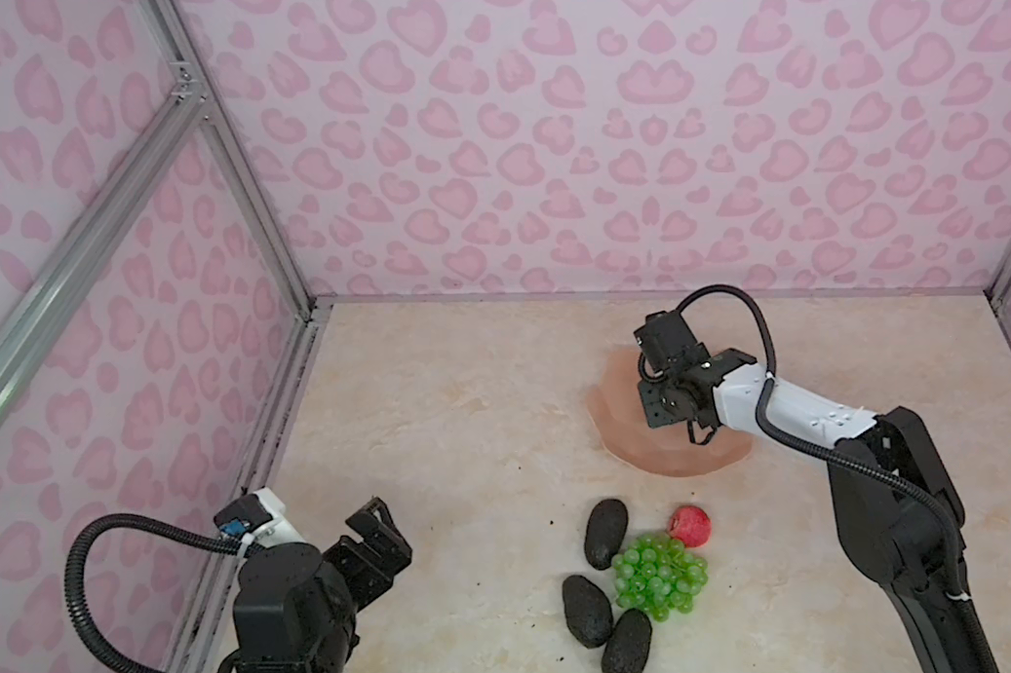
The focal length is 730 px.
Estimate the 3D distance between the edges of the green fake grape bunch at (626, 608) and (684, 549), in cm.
9.8
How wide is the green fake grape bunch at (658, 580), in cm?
10.4
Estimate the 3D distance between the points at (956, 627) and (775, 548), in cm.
32.7
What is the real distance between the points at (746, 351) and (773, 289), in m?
0.159
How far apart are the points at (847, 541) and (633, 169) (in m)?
0.650
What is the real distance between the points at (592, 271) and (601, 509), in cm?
44.8
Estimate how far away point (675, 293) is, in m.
1.261
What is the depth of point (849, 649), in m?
0.863
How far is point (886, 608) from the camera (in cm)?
66.2
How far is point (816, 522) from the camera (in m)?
0.970
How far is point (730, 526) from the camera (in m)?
0.960
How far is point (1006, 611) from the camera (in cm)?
88.7
